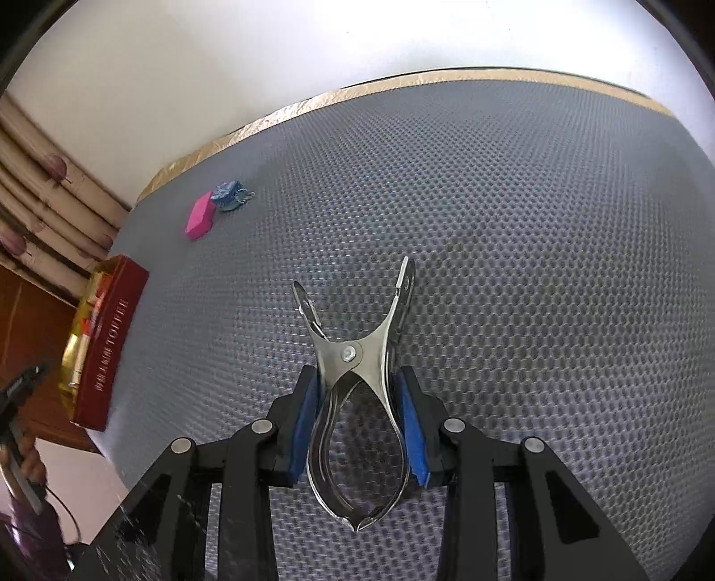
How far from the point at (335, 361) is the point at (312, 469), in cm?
5.4 centimetres
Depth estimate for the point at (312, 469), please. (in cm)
11.2 centimetres
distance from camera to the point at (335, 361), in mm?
121 millimetres
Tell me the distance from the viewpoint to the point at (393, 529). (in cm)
11.4 centimetres
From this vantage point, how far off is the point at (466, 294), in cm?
15.5 centimetres
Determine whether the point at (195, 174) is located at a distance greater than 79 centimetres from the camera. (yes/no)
no
